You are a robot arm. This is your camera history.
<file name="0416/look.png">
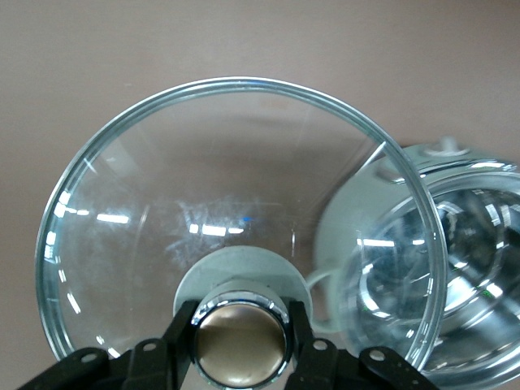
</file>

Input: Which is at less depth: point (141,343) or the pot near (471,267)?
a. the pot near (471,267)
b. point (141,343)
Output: b
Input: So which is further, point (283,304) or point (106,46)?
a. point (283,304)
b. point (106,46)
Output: b
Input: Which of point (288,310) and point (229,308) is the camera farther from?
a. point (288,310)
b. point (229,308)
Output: a
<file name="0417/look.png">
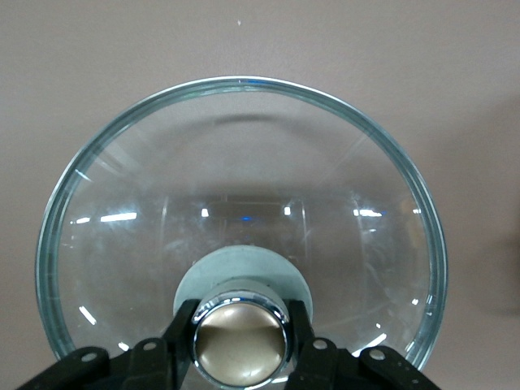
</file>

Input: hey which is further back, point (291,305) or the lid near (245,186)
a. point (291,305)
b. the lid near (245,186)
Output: b
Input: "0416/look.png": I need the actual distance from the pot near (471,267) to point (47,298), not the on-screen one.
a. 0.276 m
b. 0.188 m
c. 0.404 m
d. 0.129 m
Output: c
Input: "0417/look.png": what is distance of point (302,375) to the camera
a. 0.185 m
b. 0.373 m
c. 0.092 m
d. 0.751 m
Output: c
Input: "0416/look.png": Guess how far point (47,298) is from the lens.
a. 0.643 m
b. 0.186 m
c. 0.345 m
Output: b
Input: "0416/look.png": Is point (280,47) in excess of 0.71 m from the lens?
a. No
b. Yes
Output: a
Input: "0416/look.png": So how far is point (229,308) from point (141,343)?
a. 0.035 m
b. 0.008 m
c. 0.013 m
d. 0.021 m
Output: a
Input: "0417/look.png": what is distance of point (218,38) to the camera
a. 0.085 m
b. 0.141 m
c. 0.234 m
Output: c
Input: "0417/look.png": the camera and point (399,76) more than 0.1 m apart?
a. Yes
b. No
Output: a
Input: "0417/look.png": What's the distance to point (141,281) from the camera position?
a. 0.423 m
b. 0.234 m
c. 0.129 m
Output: b
